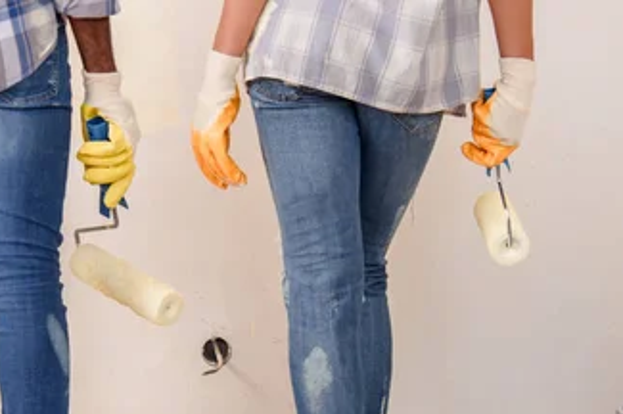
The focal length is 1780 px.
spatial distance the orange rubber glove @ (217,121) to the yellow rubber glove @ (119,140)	0.17m.
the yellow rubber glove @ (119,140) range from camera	2.85m.
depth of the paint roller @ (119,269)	2.92m.
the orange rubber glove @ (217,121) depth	2.91m.
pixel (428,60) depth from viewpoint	2.79m.
